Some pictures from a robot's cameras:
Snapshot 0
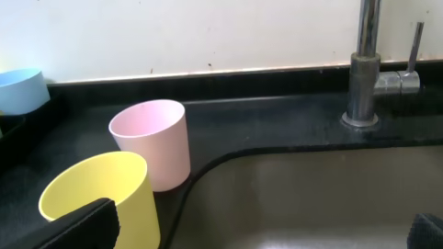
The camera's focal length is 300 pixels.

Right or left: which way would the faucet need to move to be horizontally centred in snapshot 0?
left
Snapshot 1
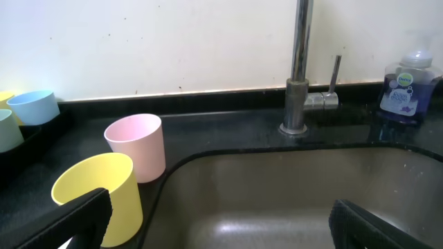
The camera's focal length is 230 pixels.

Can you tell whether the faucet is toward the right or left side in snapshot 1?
right
